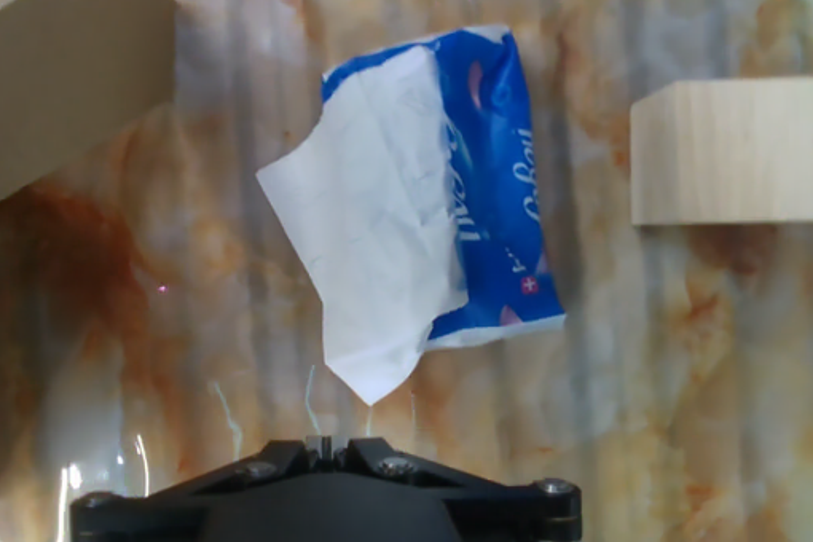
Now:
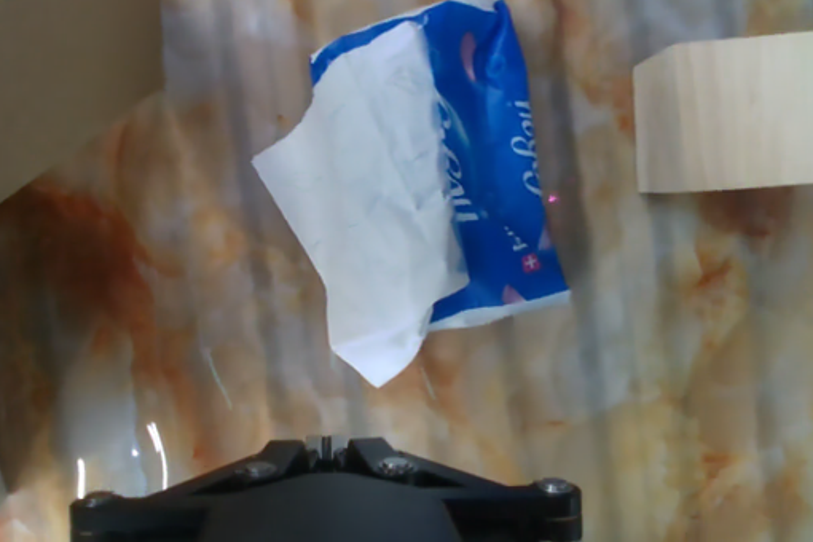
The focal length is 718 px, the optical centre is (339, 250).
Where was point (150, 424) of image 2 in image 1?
[136, 434]
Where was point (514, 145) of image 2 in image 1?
[515, 171]
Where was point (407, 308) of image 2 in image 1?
[406, 323]
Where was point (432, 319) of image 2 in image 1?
[431, 336]
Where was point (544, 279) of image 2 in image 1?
[541, 302]
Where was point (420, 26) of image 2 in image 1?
[432, 51]
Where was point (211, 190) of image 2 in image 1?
[213, 201]
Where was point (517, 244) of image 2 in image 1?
[516, 266]
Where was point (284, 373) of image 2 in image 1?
[276, 388]
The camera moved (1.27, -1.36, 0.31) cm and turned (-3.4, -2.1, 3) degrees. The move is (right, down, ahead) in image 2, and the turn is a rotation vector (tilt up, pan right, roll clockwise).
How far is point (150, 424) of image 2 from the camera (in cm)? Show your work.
In image 1: (136, 434)
Lens distortion: small
Corrected for the turn = (136, 434) rotated by (3.4, 2.1, -3) degrees = (175, 397)
Parallax in y = 397 - 424 = -27 px
Pixels from centre = 397 - 250 = 147 px
Depth = (focal length × move down - pixels from centre × move ahead) / parallax = (718 × (-1.36) - 147 × 0.31) / (-27) = (-976.48 - 45.57) / (-27) = -1022.05 / (-27) = 37.9 cm
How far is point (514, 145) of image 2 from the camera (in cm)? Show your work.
In image 1: (515, 171)
Lens distortion: small
Corrected for the turn = (515, 171) rotated by (3.4, 2.1, -3) degrees = (539, 117)
Parallax in y = 117 - 145 = -28 px
Pixels from centre = 117 - 250 = -133 px
Depth = (focal length × move down - pixels from centre × move ahead) / parallax = (718 × (-1.36) - (-133) × 0.31) / (-28) = (-976.48 - (-41.23)) / (-28) = -935.25 / (-28) = 33.4 cm
